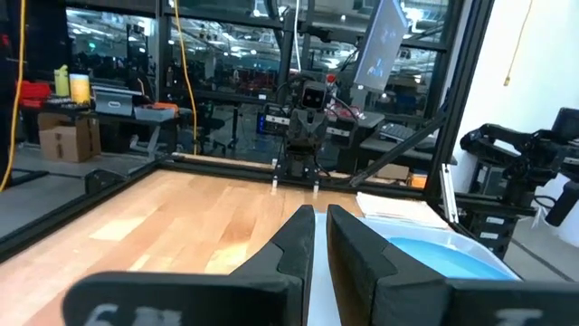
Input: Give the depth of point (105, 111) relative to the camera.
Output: About 2.05 metres.
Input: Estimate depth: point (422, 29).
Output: About 3.17 metres.
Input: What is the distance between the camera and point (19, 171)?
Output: About 2.96 metres.
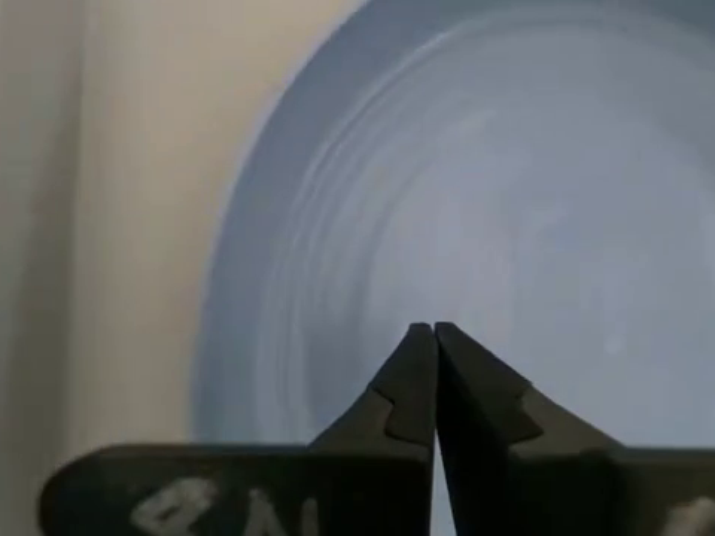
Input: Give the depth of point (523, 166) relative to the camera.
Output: About 0.16 metres.
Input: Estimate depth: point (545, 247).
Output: About 0.16 metres.
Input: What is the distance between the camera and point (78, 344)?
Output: About 0.15 metres.
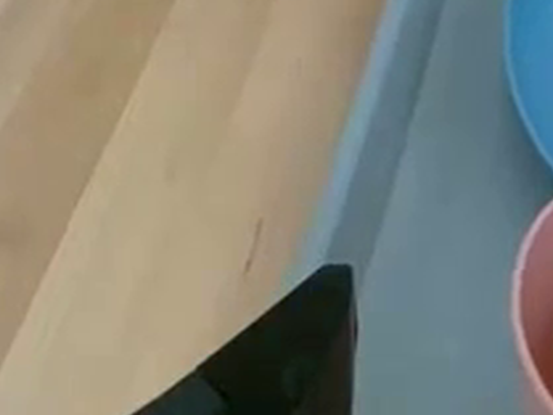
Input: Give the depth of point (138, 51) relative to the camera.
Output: About 0.40 metres.
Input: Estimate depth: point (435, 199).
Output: About 0.33 metres.
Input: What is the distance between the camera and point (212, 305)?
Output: About 0.32 metres.
